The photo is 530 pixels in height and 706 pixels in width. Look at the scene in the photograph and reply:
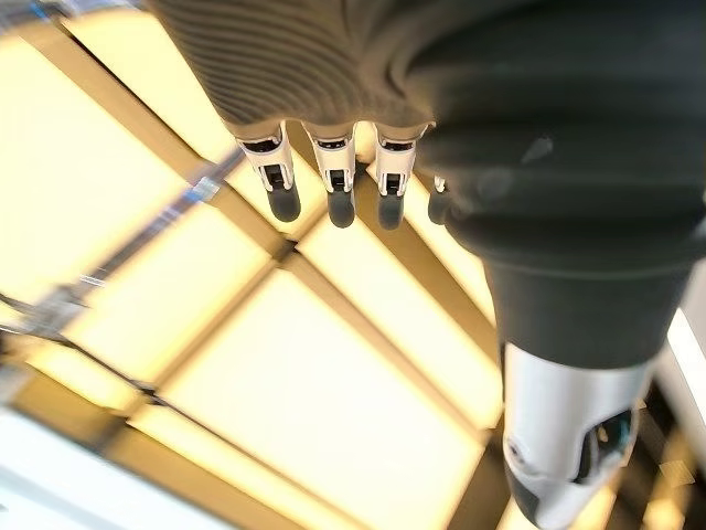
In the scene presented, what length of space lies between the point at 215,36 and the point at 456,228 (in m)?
0.06

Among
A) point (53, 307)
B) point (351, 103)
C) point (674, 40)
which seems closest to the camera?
point (674, 40)

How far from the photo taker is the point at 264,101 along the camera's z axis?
0.275 ft

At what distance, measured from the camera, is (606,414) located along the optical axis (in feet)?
0.22

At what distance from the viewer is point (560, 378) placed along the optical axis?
6.4 centimetres

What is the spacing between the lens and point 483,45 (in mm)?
46

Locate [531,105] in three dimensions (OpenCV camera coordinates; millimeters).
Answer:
(23, -24, 47)

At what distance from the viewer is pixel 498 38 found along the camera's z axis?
0.04 m

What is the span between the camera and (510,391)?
74 mm

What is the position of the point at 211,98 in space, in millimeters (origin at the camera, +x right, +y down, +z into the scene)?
(-38, -48, 89)

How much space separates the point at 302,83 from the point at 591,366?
8.0cm

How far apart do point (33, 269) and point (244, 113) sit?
0.25 meters

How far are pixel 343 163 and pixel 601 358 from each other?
0.419 feet

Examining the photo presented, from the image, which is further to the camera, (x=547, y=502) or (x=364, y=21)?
(x=547, y=502)

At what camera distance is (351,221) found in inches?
7.30

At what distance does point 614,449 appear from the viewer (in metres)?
0.07

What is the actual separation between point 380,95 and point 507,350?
59mm

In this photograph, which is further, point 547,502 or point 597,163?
point 547,502

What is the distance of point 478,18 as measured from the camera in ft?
0.15

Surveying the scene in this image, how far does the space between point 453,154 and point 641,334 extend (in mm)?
43

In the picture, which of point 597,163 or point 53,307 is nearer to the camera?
point 597,163

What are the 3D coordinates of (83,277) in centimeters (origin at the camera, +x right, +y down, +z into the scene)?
(-25.3, -0.7, 31.9)

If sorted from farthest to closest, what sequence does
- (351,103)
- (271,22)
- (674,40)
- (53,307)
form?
(53,307) → (351,103) → (271,22) → (674,40)
